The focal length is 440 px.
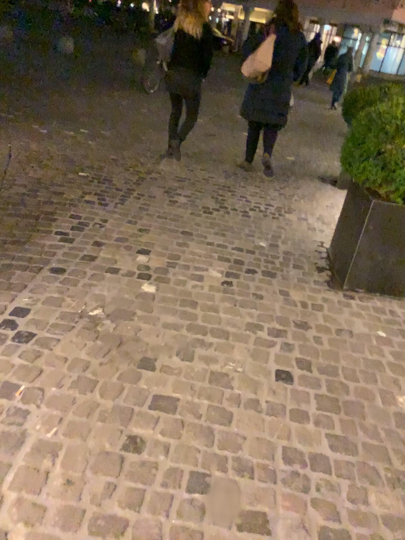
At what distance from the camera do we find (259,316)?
2.36 m

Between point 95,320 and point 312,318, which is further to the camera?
point 312,318

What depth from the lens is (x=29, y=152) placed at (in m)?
4.46

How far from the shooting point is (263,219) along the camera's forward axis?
373 cm

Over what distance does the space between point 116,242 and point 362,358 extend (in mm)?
1663

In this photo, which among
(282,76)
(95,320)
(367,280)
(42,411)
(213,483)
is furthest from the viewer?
(282,76)

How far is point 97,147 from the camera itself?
4.94m

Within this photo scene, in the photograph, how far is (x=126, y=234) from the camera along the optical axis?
3.07 metres

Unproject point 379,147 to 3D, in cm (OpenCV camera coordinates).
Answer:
(100, -66, 250)

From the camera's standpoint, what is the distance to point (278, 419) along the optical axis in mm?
1699

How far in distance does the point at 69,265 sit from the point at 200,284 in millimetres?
760

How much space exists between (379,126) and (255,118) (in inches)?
91.2

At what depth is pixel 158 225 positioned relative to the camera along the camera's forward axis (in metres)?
3.30

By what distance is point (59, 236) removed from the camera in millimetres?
2881

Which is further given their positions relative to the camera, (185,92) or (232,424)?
(185,92)

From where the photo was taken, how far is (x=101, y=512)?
1271mm

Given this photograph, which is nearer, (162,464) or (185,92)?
(162,464)

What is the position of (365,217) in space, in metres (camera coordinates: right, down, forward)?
(0.95, -0.27, 2.59)

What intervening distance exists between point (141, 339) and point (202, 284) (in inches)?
25.7

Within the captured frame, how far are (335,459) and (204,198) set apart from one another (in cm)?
281

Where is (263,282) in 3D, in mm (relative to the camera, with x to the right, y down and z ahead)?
(378, 113, 2709)

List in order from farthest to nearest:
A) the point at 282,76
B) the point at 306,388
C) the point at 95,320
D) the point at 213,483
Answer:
the point at 282,76
the point at 95,320
the point at 306,388
the point at 213,483

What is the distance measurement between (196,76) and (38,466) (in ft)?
13.9
